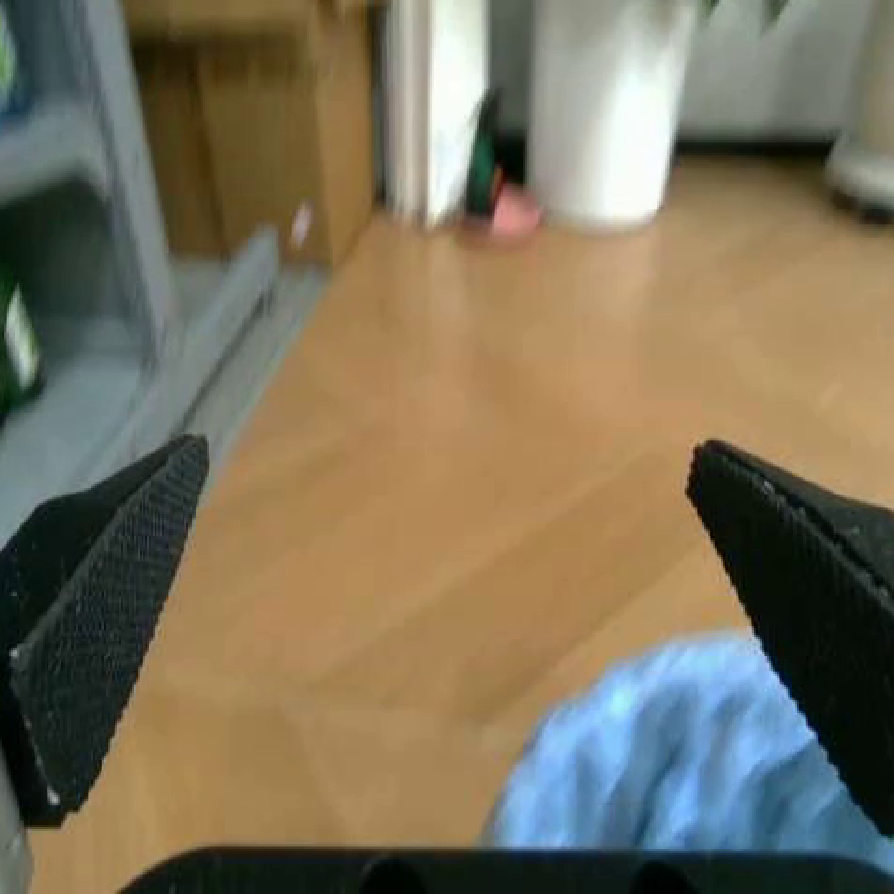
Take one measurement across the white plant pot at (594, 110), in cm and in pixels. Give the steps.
True size ≈ 31.9 cm
Edges: (534, 108), (677, 115)
Apparent size = √((677 − 534)² + (115 − 108)²) = 143 px
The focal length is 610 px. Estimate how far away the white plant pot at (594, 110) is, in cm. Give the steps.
Depth = focal length × true size ÷ apparent size = 610 × 31.9 ÷ 143 = 136.1 cm
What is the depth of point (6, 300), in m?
0.758
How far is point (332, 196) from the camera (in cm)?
125.5
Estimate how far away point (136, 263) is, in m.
0.799
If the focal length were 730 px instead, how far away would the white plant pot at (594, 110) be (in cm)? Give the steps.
Depth = focal length × true size ÷ apparent size = 730 × 31.9 ÷ 143 = 162.8 cm
